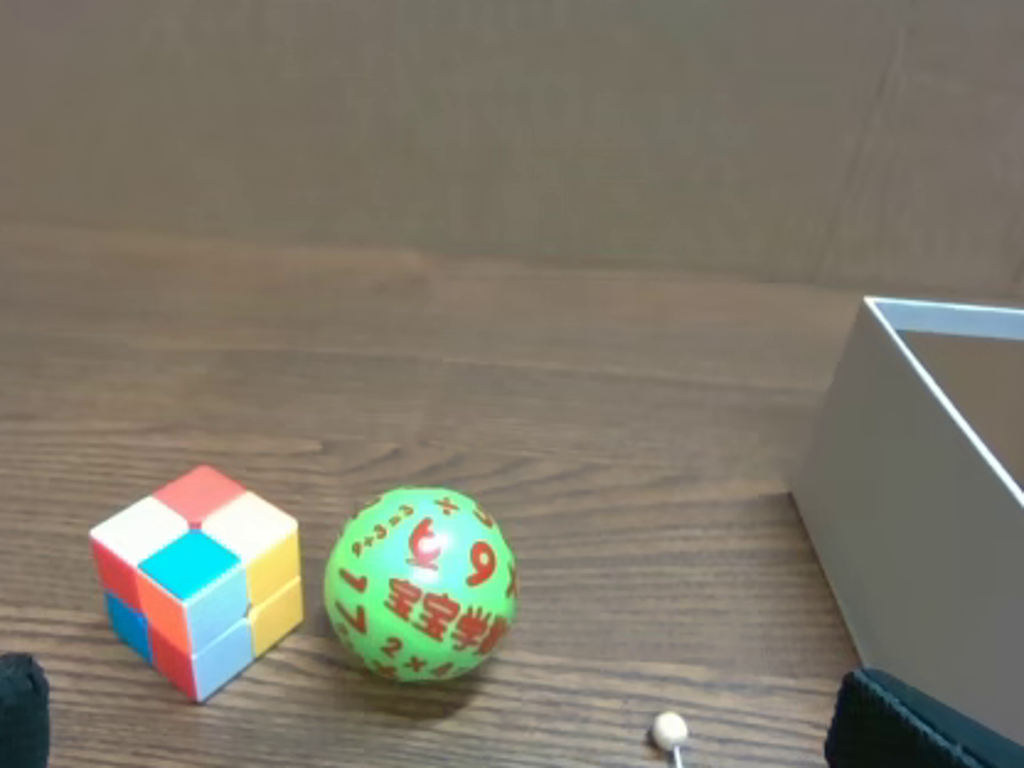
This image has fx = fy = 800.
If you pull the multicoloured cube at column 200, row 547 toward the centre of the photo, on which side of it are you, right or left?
right
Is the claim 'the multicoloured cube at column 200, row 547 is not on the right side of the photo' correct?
yes
